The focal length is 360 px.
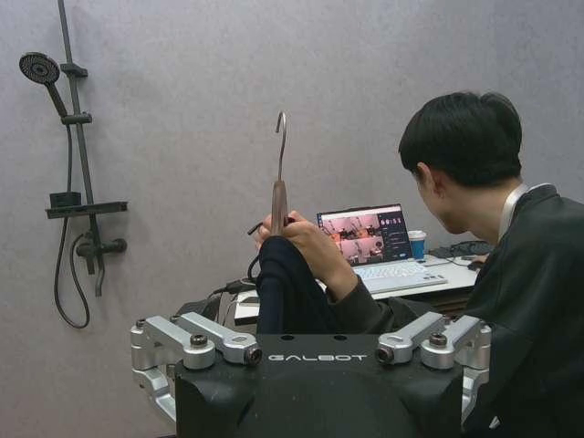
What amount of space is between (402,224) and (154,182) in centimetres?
105.7

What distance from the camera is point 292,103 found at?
1558mm

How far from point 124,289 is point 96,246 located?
231mm

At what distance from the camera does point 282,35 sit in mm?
1532

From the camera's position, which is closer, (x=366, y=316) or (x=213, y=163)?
(x=366, y=316)

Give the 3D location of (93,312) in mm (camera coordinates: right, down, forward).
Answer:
(-850, 399, 1547)

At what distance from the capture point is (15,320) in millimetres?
1519

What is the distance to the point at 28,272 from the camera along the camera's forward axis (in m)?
1.509

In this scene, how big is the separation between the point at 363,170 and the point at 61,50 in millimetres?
1368

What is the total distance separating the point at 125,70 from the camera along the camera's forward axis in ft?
4.878

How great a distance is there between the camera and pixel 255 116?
1548 millimetres

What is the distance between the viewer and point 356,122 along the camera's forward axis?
1589 mm

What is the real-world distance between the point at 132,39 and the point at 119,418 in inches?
65.16

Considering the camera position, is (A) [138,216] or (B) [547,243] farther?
(A) [138,216]

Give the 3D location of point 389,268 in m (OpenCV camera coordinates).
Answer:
(0.378, 0.178, 1.339)

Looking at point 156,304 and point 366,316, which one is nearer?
point 366,316

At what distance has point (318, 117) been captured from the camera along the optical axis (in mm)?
1573

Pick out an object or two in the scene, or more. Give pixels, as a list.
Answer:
- wooden hanger [278,205]
- garment [278,292]
